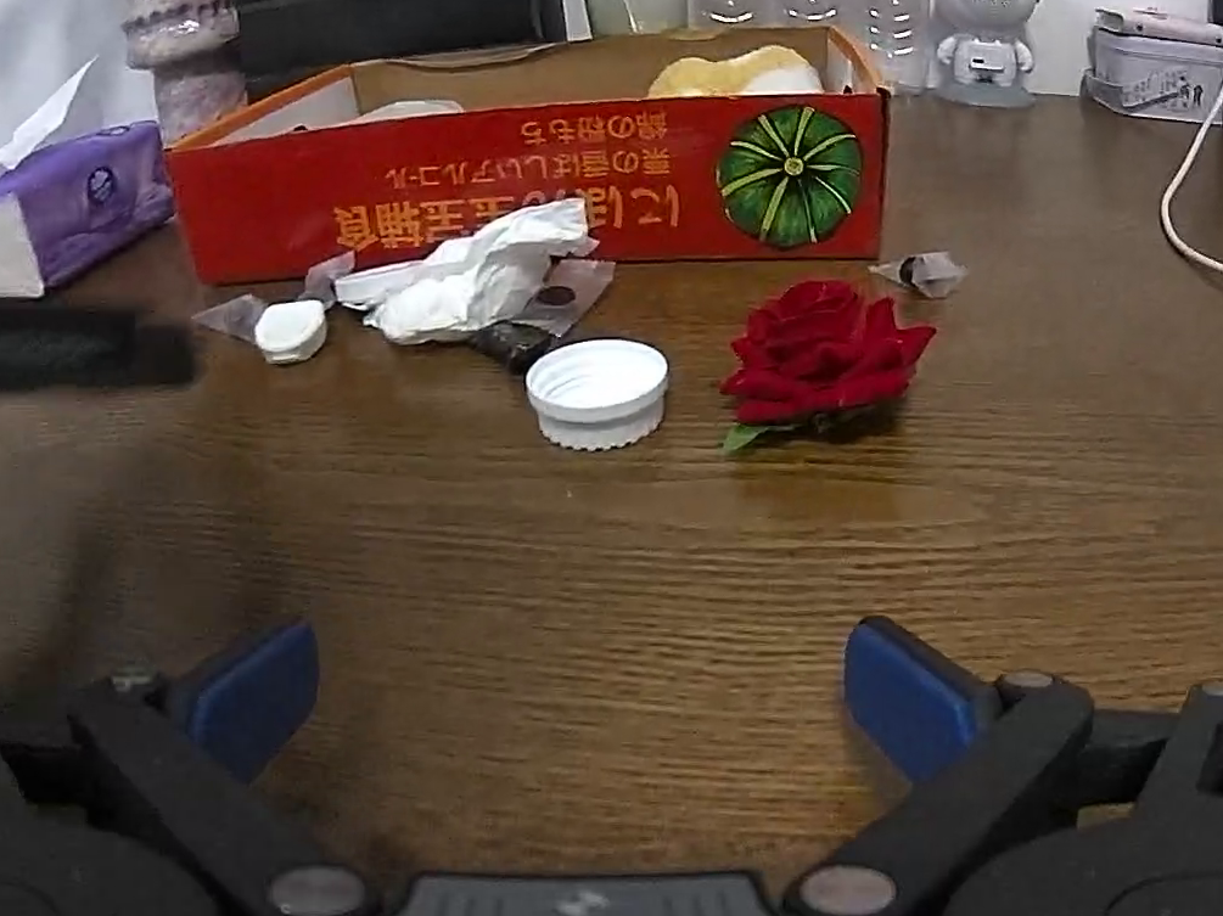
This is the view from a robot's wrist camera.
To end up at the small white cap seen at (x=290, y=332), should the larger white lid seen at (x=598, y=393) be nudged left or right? left
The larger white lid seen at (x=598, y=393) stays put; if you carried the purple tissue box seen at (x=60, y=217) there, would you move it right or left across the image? right
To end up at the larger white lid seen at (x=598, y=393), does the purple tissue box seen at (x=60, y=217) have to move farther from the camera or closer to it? closer
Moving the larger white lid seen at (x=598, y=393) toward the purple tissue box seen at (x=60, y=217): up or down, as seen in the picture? up
